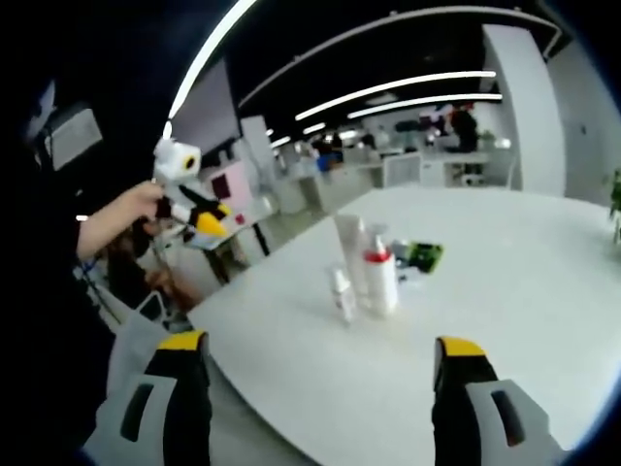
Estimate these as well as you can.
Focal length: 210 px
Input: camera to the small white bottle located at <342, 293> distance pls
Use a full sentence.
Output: The z-distance from the camera to the small white bottle located at <342, 293> is 31.9 centimetres.
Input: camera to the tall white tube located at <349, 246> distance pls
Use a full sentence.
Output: The z-distance from the camera to the tall white tube located at <349, 246> is 33.8 centimetres.
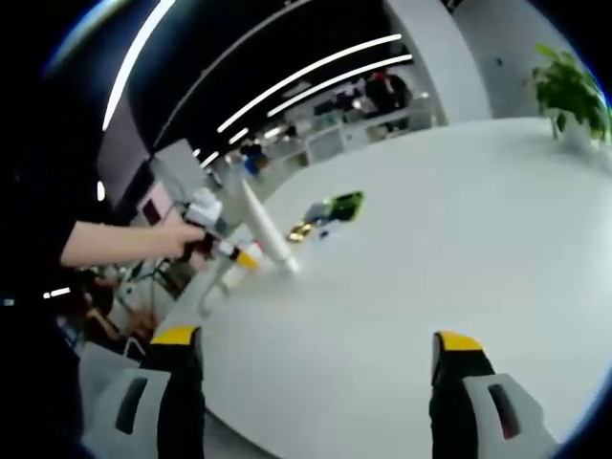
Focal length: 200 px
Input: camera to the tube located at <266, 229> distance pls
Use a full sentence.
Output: The z-distance from the camera to the tube located at <266, 229> is 31.4 centimetres.
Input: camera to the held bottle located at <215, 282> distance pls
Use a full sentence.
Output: The z-distance from the camera to the held bottle located at <215, 282> is 48.1 centimetres.
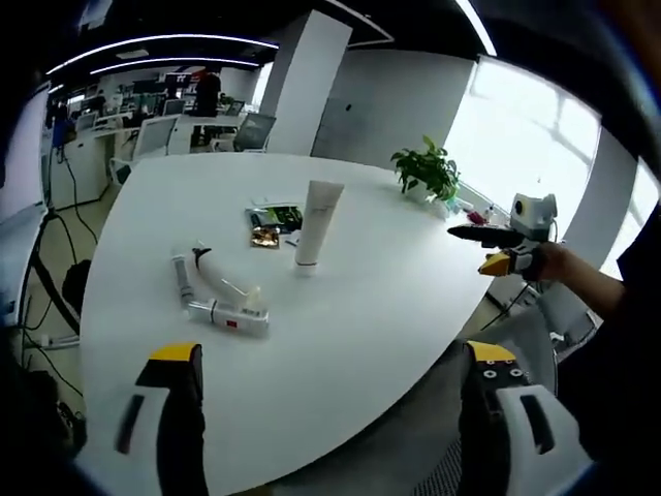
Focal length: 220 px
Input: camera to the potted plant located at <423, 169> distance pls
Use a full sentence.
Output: The z-distance from the camera to the potted plant located at <423, 169> is 98.4 centimetres.
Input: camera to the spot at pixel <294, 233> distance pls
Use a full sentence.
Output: The z-distance from the camera to the spot at pixel <294, 233> is 51.8 centimetres.
